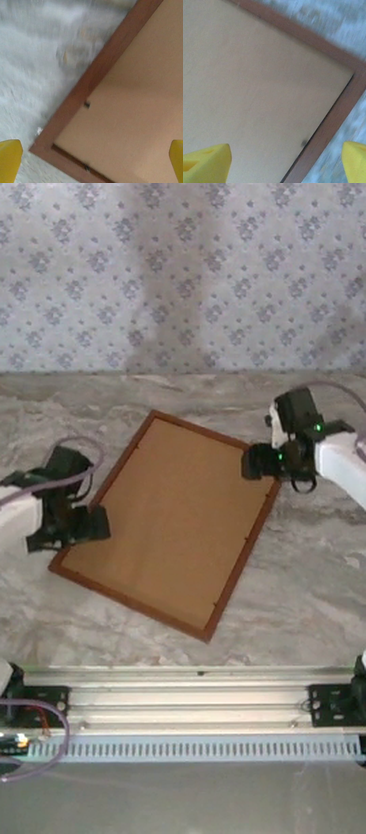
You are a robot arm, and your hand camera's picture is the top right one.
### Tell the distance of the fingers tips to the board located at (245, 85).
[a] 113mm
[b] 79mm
a

